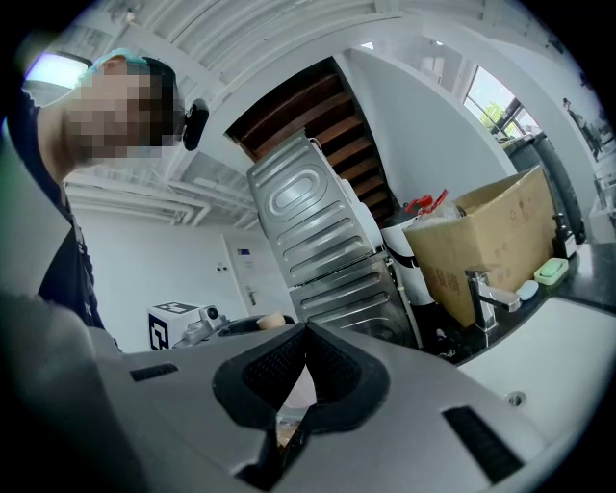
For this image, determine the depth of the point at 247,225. 280.9 cm
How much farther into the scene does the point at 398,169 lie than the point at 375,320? 86.2 cm
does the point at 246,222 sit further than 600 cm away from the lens no
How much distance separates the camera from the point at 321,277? 68.7 cm
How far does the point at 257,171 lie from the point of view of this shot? 84.4 cm
